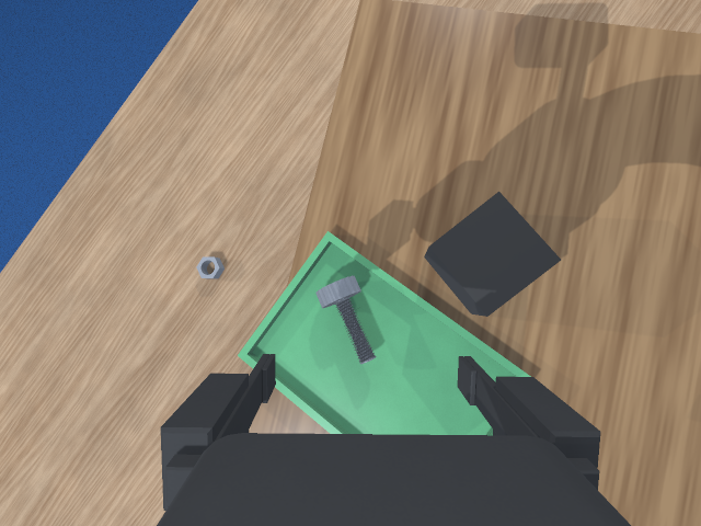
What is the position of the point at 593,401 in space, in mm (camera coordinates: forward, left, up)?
(235, -155, -89)

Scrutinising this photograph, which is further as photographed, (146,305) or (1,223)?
(1,223)

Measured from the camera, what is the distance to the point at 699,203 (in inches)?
9.41

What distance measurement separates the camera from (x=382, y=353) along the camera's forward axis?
254 millimetres

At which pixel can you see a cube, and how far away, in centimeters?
(490, 256), 20.5 centimeters

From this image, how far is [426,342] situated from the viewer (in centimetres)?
25.1

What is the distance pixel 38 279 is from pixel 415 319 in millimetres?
307

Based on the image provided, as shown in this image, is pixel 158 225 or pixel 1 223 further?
pixel 1 223

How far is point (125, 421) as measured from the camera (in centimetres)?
28.0

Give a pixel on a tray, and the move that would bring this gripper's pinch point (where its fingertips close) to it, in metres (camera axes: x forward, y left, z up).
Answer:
(398, 340), offset (0.088, -0.025, -0.005)

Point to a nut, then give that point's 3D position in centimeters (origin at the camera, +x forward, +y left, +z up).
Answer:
(204,265), at (27.9, 11.1, -0.2)

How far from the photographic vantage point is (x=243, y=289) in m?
0.277

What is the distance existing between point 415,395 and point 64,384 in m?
0.274

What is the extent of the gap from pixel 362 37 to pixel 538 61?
13.1 centimetres

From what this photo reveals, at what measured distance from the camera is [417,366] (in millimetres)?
250

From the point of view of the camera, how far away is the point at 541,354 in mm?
243

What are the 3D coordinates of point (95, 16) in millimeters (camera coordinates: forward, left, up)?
(1407, 975, 941)

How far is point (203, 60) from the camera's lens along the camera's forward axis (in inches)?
11.96

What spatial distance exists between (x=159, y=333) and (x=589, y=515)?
29.0 centimetres

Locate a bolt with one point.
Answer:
(341, 299)
